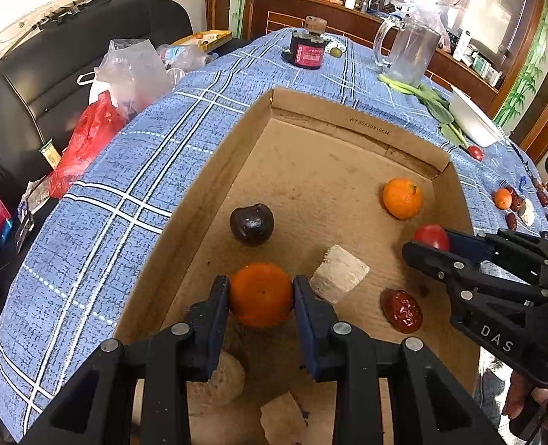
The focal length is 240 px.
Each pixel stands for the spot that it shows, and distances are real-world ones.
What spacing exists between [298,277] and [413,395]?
79 mm

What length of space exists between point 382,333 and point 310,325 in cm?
8.5

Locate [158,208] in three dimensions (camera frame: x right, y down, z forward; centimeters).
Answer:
(-8.3, -1.0, 16.1)

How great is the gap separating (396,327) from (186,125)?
0.792ft

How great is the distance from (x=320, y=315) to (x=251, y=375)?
0.062 metres

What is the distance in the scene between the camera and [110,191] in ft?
0.498

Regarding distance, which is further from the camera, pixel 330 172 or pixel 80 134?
pixel 80 134

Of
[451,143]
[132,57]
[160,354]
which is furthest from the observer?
[132,57]

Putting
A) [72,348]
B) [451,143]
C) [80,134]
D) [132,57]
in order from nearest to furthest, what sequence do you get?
[72,348], [451,143], [80,134], [132,57]

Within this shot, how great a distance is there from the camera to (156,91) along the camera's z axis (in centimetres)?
54.9

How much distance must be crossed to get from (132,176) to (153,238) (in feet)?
0.189

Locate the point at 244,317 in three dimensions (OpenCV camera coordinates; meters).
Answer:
(-0.014, 0.045, 0.108)

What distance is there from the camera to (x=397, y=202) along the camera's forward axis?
0.563 ft

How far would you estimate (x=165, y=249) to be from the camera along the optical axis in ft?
0.380

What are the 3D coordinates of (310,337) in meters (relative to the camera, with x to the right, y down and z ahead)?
(0.013, 0.040, 0.078)

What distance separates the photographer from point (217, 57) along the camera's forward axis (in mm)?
813

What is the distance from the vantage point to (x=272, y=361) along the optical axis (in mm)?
119

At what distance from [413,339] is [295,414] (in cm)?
7.4

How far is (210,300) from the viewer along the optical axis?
97 millimetres

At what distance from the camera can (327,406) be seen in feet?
0.351

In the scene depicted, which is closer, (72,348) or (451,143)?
(72,348)

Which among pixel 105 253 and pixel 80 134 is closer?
pixel 105 253

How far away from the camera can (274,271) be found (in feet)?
0.379
